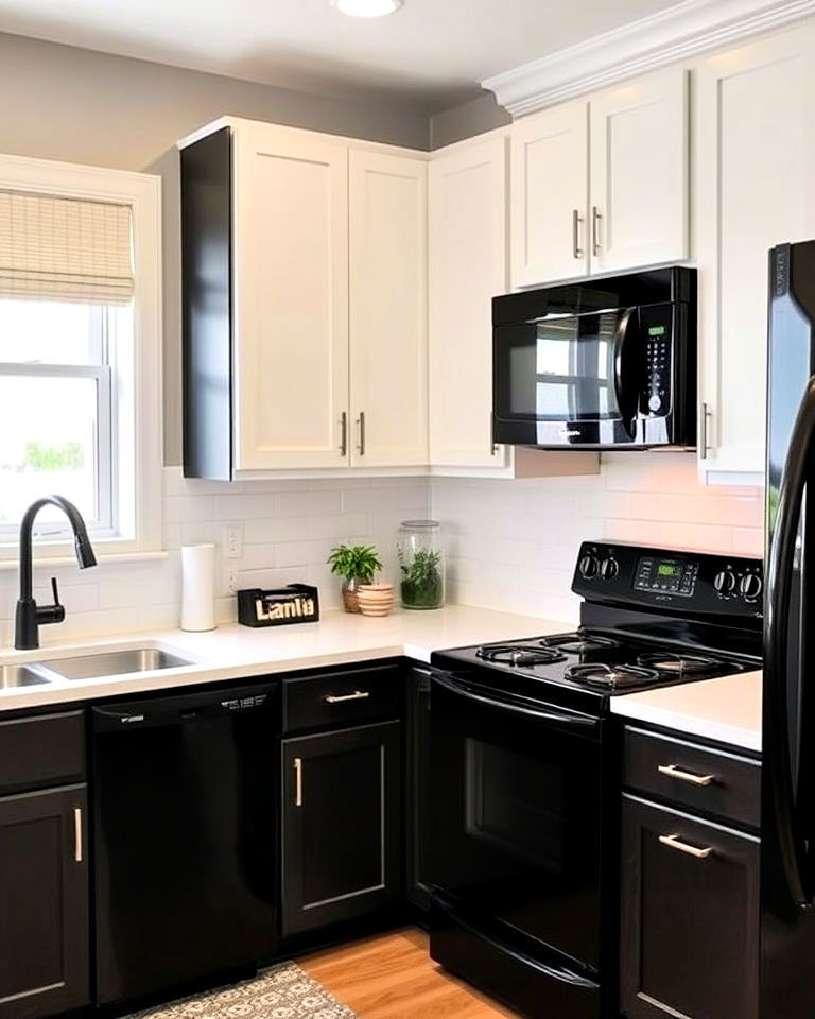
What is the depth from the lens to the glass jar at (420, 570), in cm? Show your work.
Opposite edges: (418, 520), (424, 609)
Actual size across the line of sight ≈ 30.3 cm
Size in the image = √((424 - 418)² + (609 - 520)²) = 89 px
Focal length ≈ 1160 px
Depth = focal length · actual size / size in the image = 1160 · 30.3 / 89 = 394.9 cm
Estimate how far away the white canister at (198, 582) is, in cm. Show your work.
Opposite edges: (198, 543), (198, 632)
Actual size across the line of sight ≈ 26.4 cm
Size in the image = 632 - 543 = 89 px
Depth = focal length · actual size / size in the image = 1160 · 26.4 / 89 = 344.1 cm
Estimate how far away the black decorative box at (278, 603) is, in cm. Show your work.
Opposite edges: (237, 609), (319, 602)
Actual size across the line of sight ≈ 25.3 cm
Size in the image = √((319 - 237)² + (609 - 602)²) = 82 px
Depth = focal length · actual size / size in the image = 1160 · 25.3 / 82 = 357.9 cm
